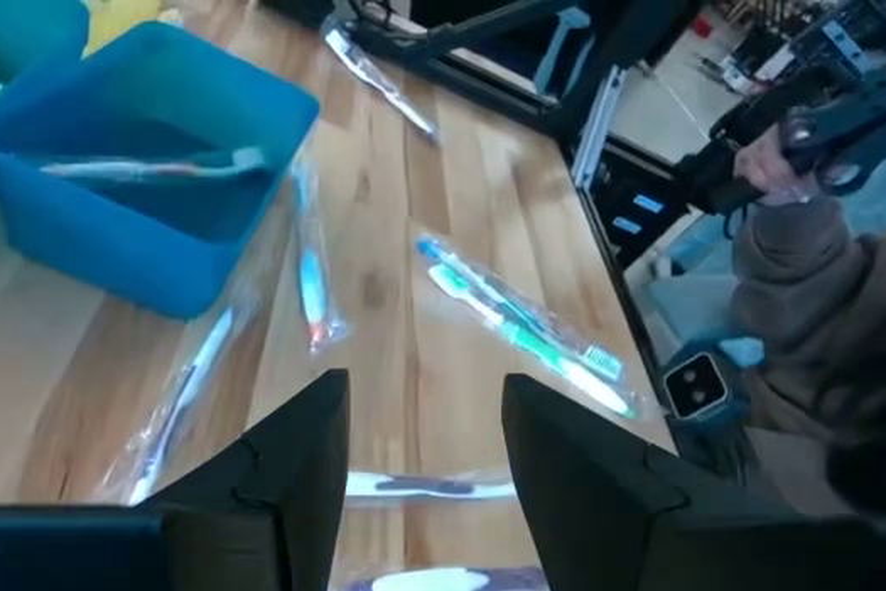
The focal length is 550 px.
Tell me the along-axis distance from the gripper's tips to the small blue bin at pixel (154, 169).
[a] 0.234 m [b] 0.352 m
[a] 0.234 m
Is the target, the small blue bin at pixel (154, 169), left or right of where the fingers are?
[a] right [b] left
[b] left
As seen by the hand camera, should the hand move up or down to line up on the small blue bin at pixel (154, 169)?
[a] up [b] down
[a] up
